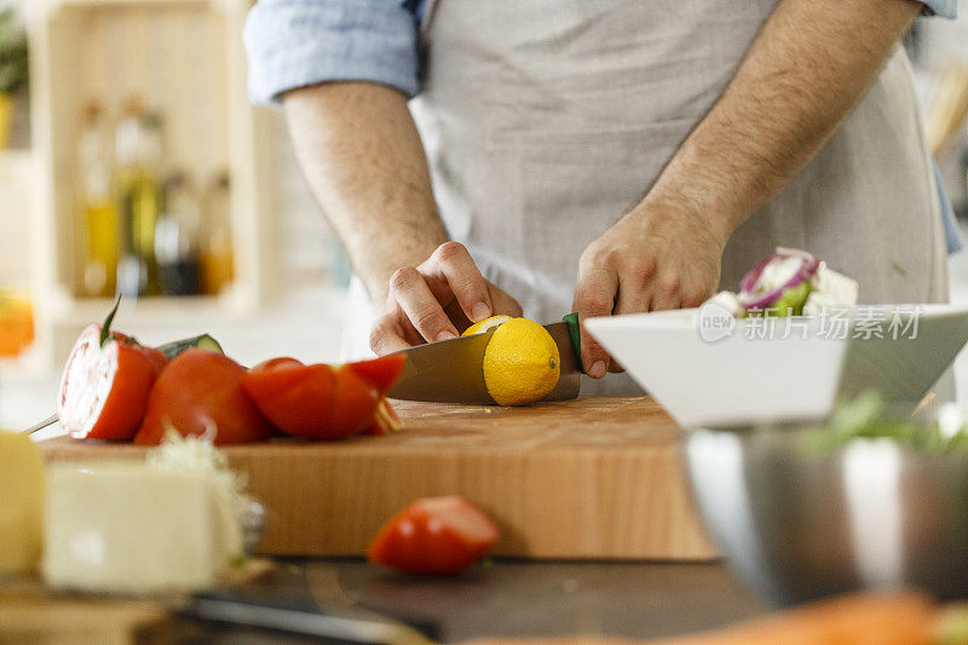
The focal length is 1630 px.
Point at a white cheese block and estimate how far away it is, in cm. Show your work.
Pixel: (136, 530)
Endpoints: (46, 525), (240, 535)
Size in pixels = √((240 - 46)² + (535 - 525)²) = 194 px
Real size ≈ 8.5 cm
Depth = focal length · real size / size in pixels = 1630 · 8.5 / 194 = 71.4 cm
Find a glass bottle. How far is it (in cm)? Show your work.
Pixel: (137, 200)
Endpoints: (134, 101), (139, 294)
Size in pixels = √((139 - 134)² + (294 - 101)²) = 193 px
Real size ≈ 30.2 cm
Depth = focal length · real size / size in pixels = 1630 · 30.2 / 193 = 255.1 cm
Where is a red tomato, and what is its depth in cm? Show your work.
Pixel: (312, 398)
Endpoints: (242, 383), (375, 410)
Size in pixels = √((375 - 242)² + (410 - 383)²) = 136 px
Real size ≈ 7.8 cm
Depth = focal length · real size / size in pixels = 1630 · 7.8 / 136 = 93.5 cm
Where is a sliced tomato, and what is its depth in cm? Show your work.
Pixel: (202, 402)
Endpoints: (149, 396), (258, 409)
Size in pixels = √((258 - 149)² + (409 - 396)²) = 110 px
Real size ≈ 6.4 cm
Depth = focal length · real size / size in pixels = 1630 · 6.4 / 110 = 94.8 cm
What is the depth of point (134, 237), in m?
2.52
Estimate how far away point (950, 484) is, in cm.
64.5
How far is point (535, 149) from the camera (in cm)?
148.7
